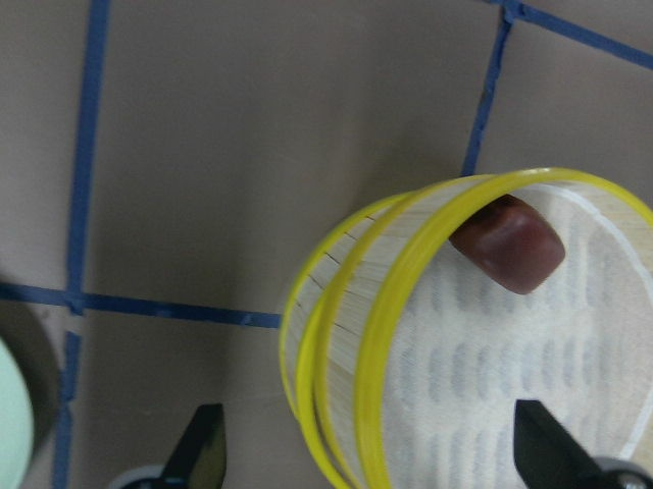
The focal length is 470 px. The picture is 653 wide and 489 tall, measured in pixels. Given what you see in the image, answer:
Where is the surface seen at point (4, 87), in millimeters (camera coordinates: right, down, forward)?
(-176, -87, 255)

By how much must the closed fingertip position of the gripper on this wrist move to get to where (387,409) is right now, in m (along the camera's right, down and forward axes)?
(0.019, 0.030, 0.093)

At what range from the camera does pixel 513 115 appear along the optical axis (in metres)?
0.338

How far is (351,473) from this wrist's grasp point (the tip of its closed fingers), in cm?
9.2

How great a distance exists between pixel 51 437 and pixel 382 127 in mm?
295

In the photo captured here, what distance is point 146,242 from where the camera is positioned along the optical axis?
29.3 cm

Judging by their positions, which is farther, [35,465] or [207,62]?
[35,465]

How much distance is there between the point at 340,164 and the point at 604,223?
0.536 feet

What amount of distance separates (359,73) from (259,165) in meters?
0.087

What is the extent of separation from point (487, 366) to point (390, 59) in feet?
0.656

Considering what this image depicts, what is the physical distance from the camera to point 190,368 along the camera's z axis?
0.318 metres

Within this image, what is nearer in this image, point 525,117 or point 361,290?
point 361,290

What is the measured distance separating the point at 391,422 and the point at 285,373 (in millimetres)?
87

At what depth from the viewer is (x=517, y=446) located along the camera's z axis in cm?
14.5

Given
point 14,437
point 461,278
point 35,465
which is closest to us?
point 461,278

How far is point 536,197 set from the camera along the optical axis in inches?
10.19

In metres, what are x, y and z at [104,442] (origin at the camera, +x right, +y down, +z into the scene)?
(-0.150, 0.131, 0.314)

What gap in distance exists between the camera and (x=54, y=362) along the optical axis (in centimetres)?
29.4

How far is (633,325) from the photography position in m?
0.298

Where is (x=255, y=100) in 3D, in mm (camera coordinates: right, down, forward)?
(-45, -90, 291)

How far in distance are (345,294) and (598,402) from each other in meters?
0.189

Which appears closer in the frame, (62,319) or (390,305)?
(390,305)

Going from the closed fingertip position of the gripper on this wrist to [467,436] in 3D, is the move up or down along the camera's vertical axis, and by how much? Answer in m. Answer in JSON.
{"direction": "down", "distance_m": 0.052}

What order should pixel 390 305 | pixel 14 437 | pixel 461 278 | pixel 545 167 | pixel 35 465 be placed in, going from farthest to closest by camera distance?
1. pixel 545 167
2. pixel 35 465
3. pixel 14 437
4. pixel 461 278
5. pixel 390 305

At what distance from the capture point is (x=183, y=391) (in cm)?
32.0

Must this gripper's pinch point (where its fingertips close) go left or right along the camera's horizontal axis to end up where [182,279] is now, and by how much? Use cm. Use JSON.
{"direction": "left", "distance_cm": 10.7}

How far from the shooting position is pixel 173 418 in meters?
0.323
